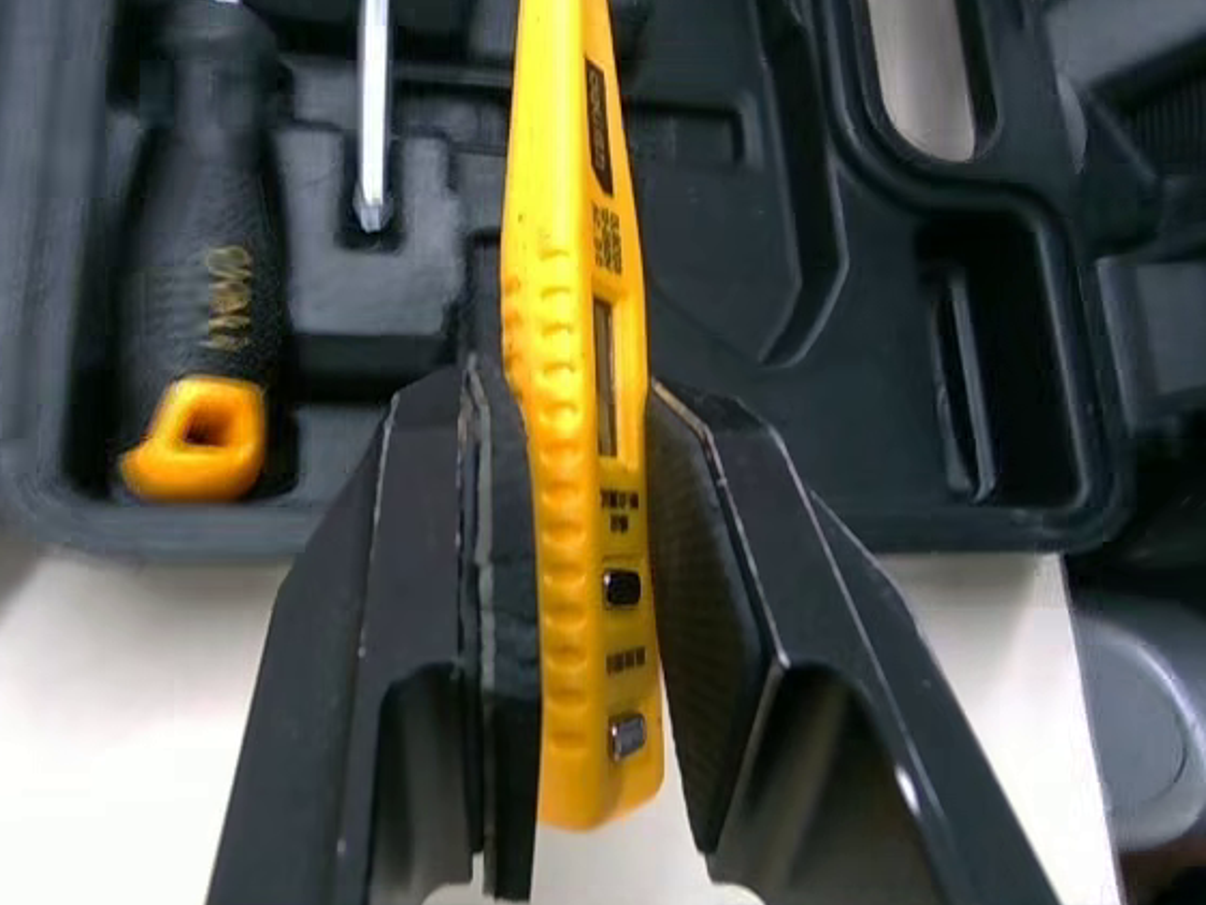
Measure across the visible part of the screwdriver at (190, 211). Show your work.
True span ≈ 2.0 cm
Endpoints: (135, 210), (277, 215)
Span in pixels = sqrt((277 - 135)^2 + (215 - 210)^2) = 142 px
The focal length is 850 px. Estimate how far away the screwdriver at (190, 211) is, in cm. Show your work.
Depth = focal length * true span / span in pixels = 850 * 2.0 / 142 = 12.0 cm
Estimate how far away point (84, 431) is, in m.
0.114
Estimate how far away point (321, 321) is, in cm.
12.6
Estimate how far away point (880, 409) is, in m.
0.138
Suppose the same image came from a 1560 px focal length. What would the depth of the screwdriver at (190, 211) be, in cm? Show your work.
Depth = focal length * true span / span in pixels = 1560 * 2.0 / 142 = 22.0 cm
